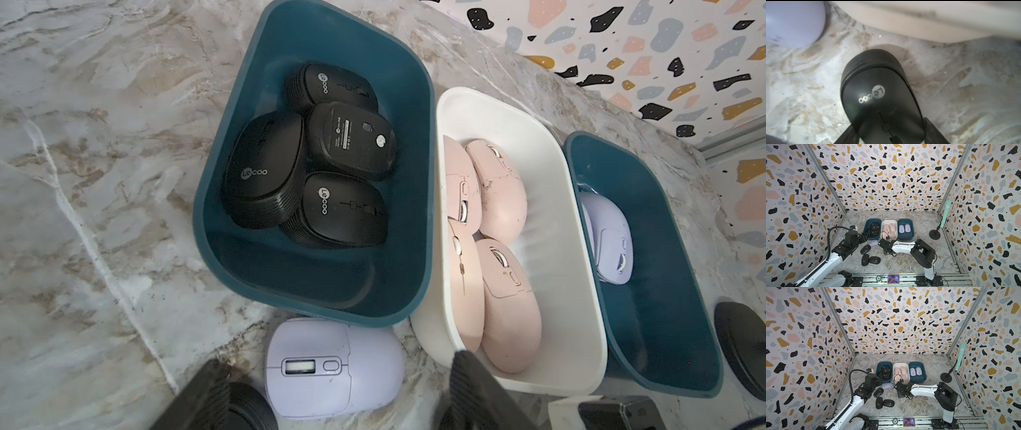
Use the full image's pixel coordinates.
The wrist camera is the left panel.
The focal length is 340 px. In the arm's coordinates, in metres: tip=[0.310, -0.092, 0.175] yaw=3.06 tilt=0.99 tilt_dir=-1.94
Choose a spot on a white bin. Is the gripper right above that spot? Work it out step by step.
White bin: pixel (560, 242)
Where the gripper would land: (237, 368)
Offset right in the image ~ 0.288 m
Offset up in the image ~ 0.099 m
Image right, in the arm's axes = (cos(yaw), sin(yaw)) = (cos(3.06), sin(3.06)) = (-0.997, 0.082)
Image up, in the arm's axes = (-sin(yaw), cos(yaw)) = (-0.082, -0.997)
Move = offset right * image right + offset up * image up = 0.288 * (-0.997, 0.082) + 0.099 * (-0.082, -0.997) = (-0.295, -0.075) m
Target = tip + move = (0.310, -0.092) + (-0.295, -0.075) = (0.015, -0.167) m
Length of the move = sqrt((-0.295)**2 + (-0.075)**2) = 0.304 m
Lined up (within 0.02 m)? 0.304 >= 0.02, so no
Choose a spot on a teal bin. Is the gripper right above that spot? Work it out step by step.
Teal bin: pixel (354, 36)
Where the gripper would land: (237, 368)
Offset right in the image ~ 0.066 m
Offset up in the image ~ 0.258 m
Image right, in the arm's axes = (cos(yaw), sin(yaw)) = (cos(3.06), sin(3.06)) = (-0.997, 0.082)
Image up, in the arm's axes = (-sin(yaw), cos(yaw)) = (-0.082, -0.997)
Move = offset right * image right + offset up * image up = 0.066 * (-0.997, 0.082) + 0.258 * (-0.082, -0.997) = (-0.087, -0.252) m
Target = tip + move = (0.310, -0.092) + (-0.087, -0.252) = (0.223, -0.344) m
Length of the move = sqrt((-0.087)**2 + (-0.252)**2) = 0.267 m
Lined up (within 0.02 m)? 0.267 >= 0.02, so no
